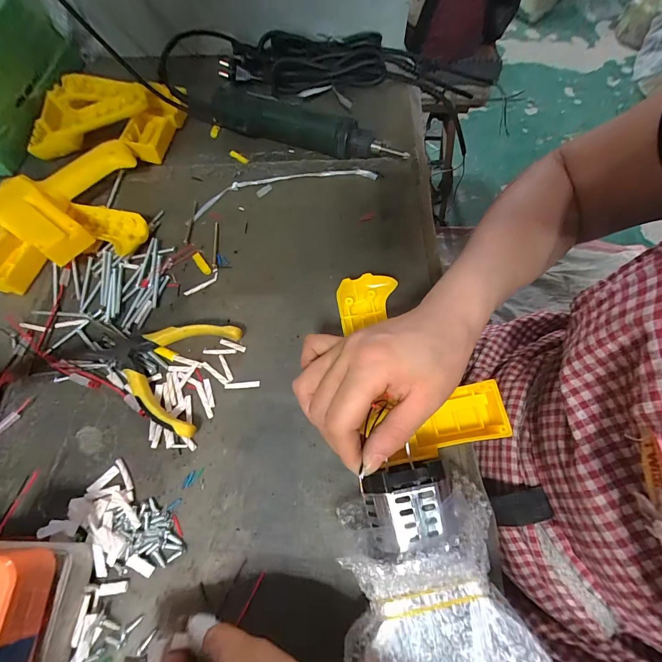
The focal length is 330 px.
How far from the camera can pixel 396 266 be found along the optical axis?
0.346 m

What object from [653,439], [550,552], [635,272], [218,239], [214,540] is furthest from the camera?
[218,239]

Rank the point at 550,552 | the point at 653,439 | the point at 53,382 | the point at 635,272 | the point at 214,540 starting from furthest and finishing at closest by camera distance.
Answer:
the point at 53,382 > the point at 550,552 > the point at 214,540 > the point at 635,272 > the point at 653,439

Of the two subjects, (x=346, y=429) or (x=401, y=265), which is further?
(x=401, y=265)

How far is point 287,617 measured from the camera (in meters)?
0.239

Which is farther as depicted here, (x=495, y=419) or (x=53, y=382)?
(x=53, y=382)

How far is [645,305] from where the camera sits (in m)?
0.180

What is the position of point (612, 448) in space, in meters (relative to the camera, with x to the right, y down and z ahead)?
(0.188, 0.078, 0.219)

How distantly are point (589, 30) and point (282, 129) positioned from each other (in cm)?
246.0

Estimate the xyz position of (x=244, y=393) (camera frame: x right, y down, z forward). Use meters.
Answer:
(-0.075, 0.054, 0.283)

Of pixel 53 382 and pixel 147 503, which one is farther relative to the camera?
pixel 53 382

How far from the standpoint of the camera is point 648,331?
6.86 inches

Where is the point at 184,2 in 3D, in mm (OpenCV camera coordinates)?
(-234, -525, 524)

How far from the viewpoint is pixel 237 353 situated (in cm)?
29.9

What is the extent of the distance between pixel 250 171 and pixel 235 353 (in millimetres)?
238

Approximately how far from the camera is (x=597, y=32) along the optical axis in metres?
1.777

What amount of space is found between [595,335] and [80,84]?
0.615 m

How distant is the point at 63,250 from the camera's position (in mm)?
313

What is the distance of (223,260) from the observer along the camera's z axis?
1.132ft

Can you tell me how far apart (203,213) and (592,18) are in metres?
2.656

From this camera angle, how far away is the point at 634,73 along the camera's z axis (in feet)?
5.078

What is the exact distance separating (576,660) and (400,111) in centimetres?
67.3

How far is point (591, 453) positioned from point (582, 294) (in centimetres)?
11.4
